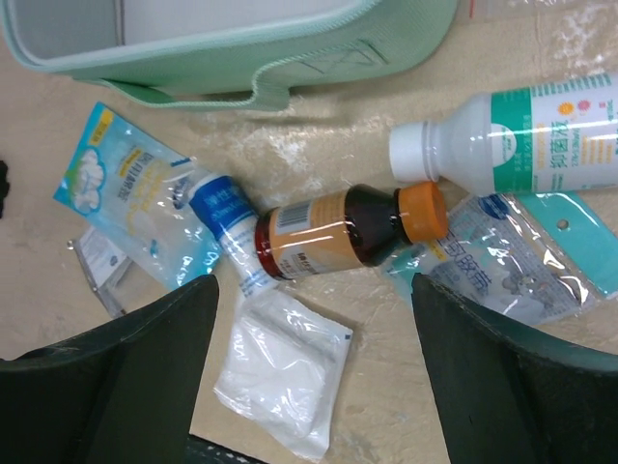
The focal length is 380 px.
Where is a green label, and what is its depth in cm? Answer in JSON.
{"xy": [512, 106], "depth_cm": 14.6}
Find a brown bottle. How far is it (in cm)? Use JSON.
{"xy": [349, 229], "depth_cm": 18.5}
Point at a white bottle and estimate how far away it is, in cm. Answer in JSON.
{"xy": [544, 137], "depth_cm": 14.0}
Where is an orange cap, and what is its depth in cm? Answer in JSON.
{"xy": [421, 202], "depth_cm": 17.6}
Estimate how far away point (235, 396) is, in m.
0.282
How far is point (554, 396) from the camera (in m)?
0.061
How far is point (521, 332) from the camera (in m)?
0.089
